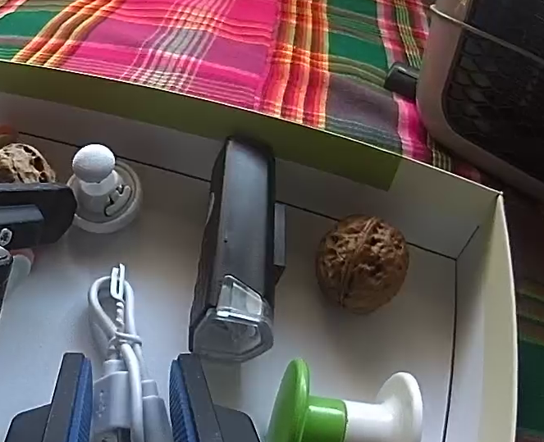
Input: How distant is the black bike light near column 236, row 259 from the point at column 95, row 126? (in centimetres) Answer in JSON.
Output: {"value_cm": 8.4}
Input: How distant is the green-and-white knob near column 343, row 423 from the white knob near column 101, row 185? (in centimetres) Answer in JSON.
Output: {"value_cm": 9.6}
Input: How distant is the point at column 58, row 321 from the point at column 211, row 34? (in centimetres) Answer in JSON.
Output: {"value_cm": 18.7}
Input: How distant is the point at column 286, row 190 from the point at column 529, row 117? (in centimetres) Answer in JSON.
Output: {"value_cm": 11.1}
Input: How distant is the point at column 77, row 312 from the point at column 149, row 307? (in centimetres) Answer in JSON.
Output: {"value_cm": 2.1}
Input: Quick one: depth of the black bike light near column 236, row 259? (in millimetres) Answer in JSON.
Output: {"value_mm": 128}
